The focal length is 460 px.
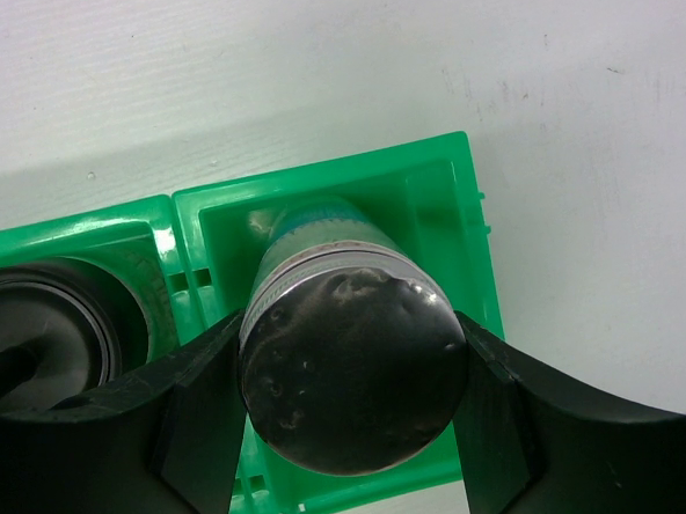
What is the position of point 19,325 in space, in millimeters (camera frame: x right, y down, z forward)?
(-101, 22, 142)

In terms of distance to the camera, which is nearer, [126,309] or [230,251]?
[126,309]

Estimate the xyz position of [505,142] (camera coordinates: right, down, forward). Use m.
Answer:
(0.094, -0.066, 0.261)

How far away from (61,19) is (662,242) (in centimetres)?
36.4

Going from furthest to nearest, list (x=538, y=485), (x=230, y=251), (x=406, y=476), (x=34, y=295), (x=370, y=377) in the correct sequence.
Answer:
(x=406, y=476), (x=230, y=251), (x=34, y=295), (x=370, y=377), (x=538, y=485)

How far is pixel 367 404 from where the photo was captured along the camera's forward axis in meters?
0.111

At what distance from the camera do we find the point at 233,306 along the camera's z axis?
0.187 meters

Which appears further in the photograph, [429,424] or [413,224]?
[413,224]

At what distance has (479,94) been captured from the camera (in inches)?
10.14

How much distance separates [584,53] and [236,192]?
0.219 m

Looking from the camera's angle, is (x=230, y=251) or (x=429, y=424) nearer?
(x=429, y=424)

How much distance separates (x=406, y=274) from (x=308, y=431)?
4.4cm

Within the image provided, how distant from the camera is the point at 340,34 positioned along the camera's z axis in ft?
0.817

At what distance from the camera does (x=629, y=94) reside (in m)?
0.263

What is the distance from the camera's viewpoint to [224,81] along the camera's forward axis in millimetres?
248

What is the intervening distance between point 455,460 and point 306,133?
0.627 ft

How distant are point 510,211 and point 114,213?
8.14 inches

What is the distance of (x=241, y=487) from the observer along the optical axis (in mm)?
188

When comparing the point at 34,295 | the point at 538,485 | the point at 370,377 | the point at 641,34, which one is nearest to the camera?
the point at 538,485

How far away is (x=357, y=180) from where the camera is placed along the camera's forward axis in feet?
0.597

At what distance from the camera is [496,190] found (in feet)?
0.865

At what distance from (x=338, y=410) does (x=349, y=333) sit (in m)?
0.019

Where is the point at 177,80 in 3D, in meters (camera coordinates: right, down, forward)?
(-0.089, -0.095, 0.246)
